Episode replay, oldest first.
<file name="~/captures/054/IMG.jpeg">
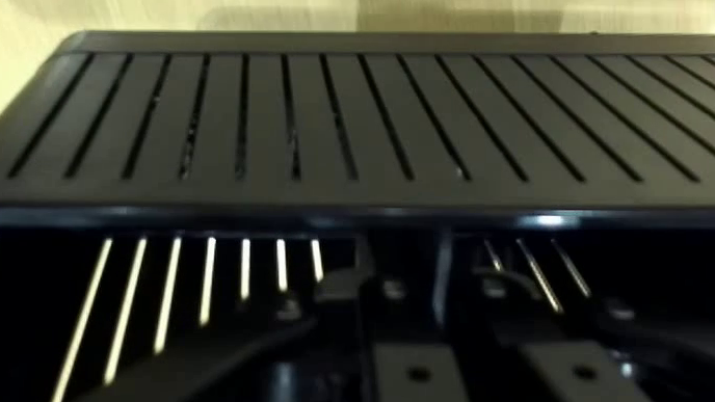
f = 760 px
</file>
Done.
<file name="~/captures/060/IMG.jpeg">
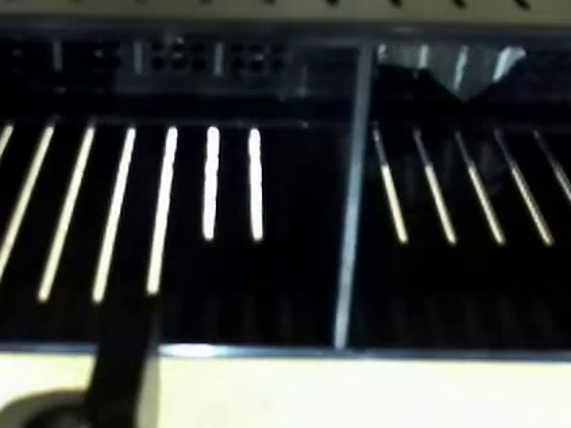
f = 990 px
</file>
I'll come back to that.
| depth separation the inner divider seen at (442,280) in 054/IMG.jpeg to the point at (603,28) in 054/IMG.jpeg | 16.2 cm |
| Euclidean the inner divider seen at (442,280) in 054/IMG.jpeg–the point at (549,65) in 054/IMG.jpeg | 9.0 cm |
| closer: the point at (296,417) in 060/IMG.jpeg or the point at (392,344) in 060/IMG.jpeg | the point at (392,344) in 060/IMG.jpeg |
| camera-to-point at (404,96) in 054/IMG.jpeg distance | 17.6 cm |
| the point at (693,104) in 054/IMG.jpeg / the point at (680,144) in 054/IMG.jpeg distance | 3.0 cm |
